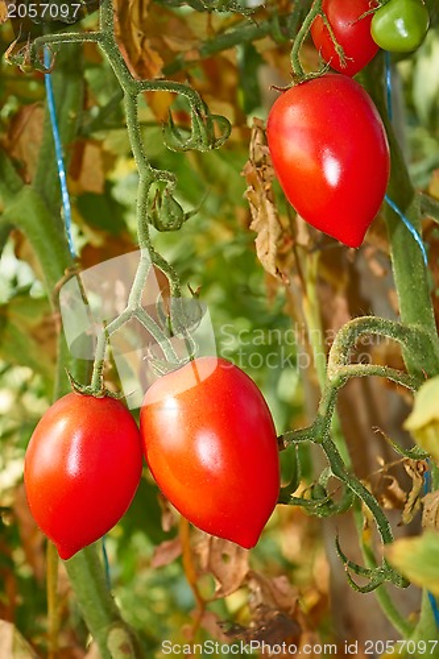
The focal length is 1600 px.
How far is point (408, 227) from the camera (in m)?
0.691
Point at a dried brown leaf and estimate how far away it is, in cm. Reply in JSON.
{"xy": [265, 207], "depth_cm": 66.0}
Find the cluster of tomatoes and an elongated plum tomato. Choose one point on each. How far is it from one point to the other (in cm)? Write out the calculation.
Cluster of tomatoes: pixel (177, 450), depth: about 56.4 cm
Elongated plum tomato: pixel (212, 448), depth: about 56.1 cm
Gap in the image plane: about 1.3 cm
Depth gap = 56.4 - 56.1 = 0.3 cm
Straight-line distance = sqrt(gap in the image plane^2 + depth gap^2) = sqrt(1.3^2 + 0.3^2) = 1.3 cm
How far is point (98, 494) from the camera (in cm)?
57.2
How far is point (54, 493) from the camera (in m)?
0.572
